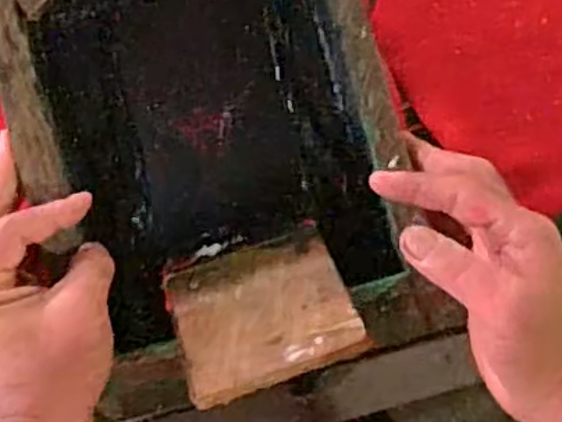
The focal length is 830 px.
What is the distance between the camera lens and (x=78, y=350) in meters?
0.45

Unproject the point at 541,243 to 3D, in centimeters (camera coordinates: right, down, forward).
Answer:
(13.9, 1.7, 46.1)

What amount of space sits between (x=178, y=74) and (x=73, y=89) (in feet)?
0.22

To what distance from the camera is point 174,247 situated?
528 millimetres

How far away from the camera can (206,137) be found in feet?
1.73

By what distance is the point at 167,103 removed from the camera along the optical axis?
1.704 ft

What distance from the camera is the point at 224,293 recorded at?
0.49m

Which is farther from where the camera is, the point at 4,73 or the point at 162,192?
the point at 162,192

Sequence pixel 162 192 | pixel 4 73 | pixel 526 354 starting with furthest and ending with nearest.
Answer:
pixel 162 192 → pixel 4 73 → pixel 526 354

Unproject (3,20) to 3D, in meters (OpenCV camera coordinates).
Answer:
(-0.165, -0.113, 0.479)

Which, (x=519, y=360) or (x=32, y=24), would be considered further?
(x=32, y=24)

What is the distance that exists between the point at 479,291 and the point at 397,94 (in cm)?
18.9

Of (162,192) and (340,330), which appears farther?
(162,192)

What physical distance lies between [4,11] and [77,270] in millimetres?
161

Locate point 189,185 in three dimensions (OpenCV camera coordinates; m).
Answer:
(-0.058, -0.016, 0.528)

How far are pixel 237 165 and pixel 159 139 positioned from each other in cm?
5.2

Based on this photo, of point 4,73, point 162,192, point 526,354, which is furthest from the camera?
point 162,192

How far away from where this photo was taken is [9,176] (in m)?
0.48

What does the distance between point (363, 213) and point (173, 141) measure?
129 mm

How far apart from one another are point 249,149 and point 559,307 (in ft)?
0.67

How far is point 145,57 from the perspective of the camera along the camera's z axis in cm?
51.0

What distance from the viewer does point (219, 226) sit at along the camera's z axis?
20.84 inches

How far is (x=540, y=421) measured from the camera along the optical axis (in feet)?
1.46
